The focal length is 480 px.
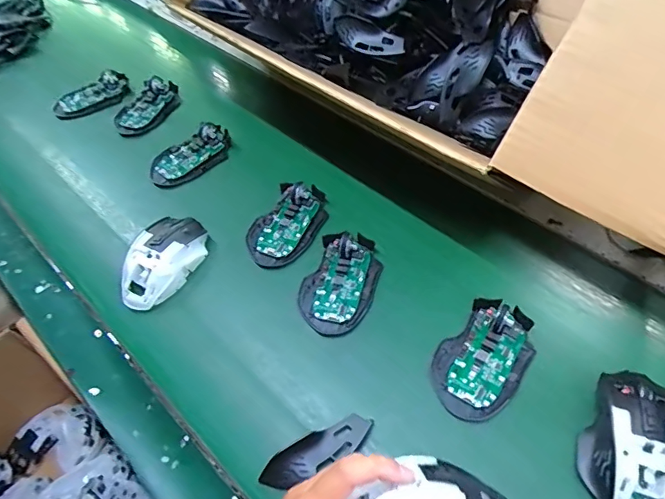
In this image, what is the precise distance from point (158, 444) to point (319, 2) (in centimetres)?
57.3

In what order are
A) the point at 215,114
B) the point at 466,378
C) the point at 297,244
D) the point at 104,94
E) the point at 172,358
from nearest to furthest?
the point at 466,378 → the point at 172,358 → the point at 297,244 → the point at 104,94 → the point at 215,114

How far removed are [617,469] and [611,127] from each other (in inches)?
10.05

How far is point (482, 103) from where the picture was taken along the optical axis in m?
0.53

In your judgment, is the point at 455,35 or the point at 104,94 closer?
the point at 455,35

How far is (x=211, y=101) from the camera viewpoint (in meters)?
0.89

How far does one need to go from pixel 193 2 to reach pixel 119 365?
482mm

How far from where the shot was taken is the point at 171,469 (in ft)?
1.34

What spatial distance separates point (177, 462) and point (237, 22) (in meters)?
0.54

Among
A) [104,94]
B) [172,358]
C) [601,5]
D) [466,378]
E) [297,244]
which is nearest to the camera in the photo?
[601,5]

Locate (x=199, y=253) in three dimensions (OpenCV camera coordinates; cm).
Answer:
(-14.6, 0.4, 52.9)

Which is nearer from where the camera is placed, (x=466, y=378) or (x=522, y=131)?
(x=522, y=131)

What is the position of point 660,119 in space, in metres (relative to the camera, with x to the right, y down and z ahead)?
(0.243, -0.096, 0.352)

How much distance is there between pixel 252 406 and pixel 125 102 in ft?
1.79

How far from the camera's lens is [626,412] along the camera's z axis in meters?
0.37

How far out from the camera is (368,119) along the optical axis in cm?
70.4

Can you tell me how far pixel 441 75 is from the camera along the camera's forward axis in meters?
0.54

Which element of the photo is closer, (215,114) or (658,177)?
(658,177)

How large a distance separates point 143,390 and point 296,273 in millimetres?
185

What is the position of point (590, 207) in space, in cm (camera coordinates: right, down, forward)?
(20.7, -3.4, 38.2)

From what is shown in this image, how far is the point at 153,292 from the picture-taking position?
50.2cm

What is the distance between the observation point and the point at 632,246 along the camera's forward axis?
0.49 meters

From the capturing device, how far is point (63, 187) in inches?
26.26
